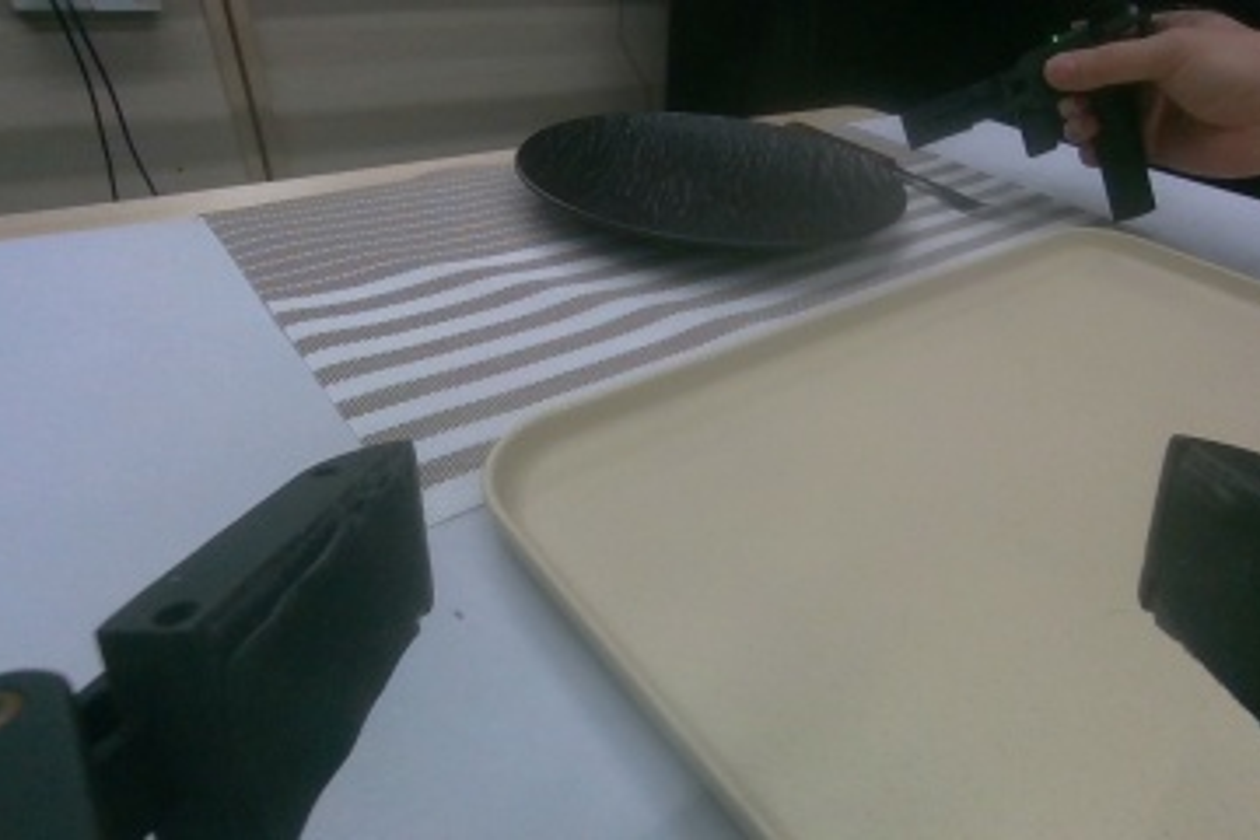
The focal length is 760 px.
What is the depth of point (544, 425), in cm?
23.2
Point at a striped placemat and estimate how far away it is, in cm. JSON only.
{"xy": [463, 306], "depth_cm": 31.1}
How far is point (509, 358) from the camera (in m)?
0.281
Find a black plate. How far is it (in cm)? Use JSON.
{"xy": [698, 180], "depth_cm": 43.7}
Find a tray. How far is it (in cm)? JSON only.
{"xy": [827, 519], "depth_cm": 22.2}
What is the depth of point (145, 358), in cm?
26.2
